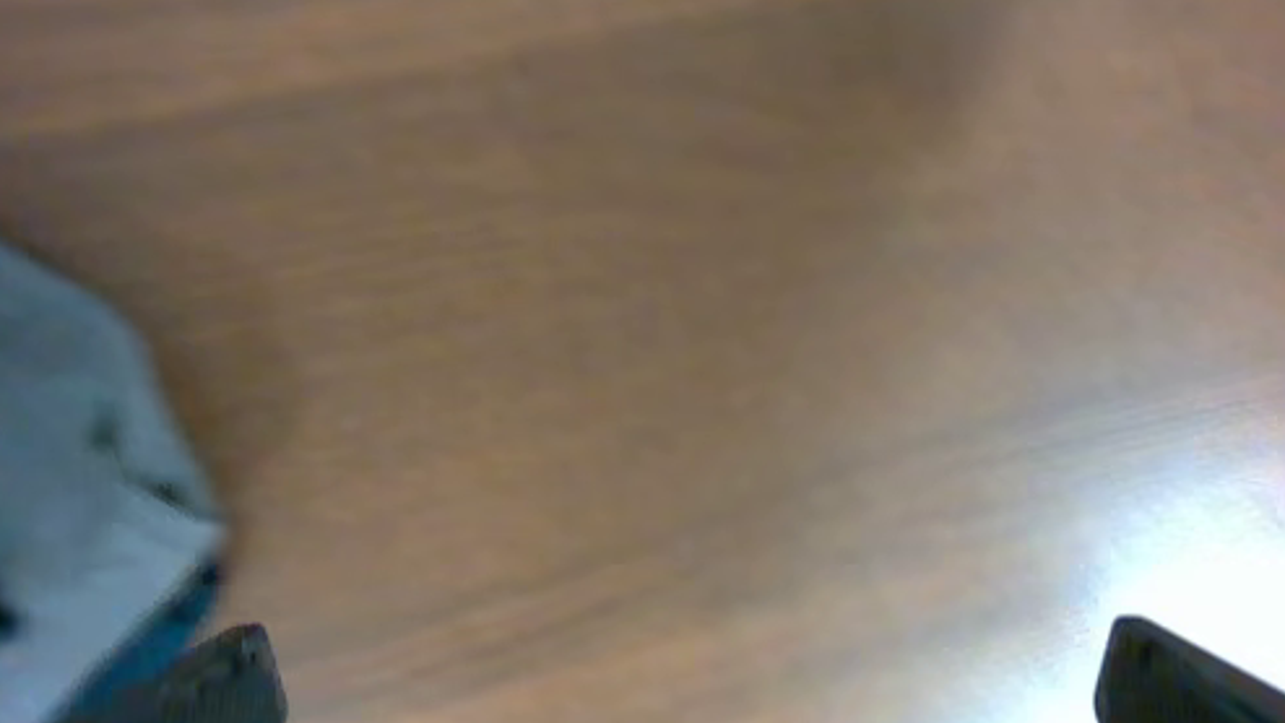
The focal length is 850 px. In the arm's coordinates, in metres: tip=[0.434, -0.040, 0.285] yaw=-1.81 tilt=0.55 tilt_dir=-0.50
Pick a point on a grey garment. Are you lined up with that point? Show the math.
Grey garment: at (32, 474)
Spot straight below the gripper: (593, 490)
Offset right in the image ≈ -0.195 m
Offset up in the image ≈ 0.010 m
Image right, in the arm's axes = (cos(yaw), sin(yaw)) = (cos(-1.81), sin(-1.81)) = (-0.237, -0.972)
Image up, in the arm's axes = (-sin(yaw), cos(yaw)) = (0.972, -0.237)
Move = offset right × image right + offset up × image up = -0.195 × (-0.237, -0.972) + 0.010 × (0.972, -0.237) = (0.056, 0.187) m
New position = tip + move = (0.434, -0.040) + (0.056, 0.187) = (0.490, 0.147) m
Distance to move = √(0.056² + 0.187²) = 0.195 m
Lined up (within 0.02 m)? 0.195 ≥ 0.02, so no
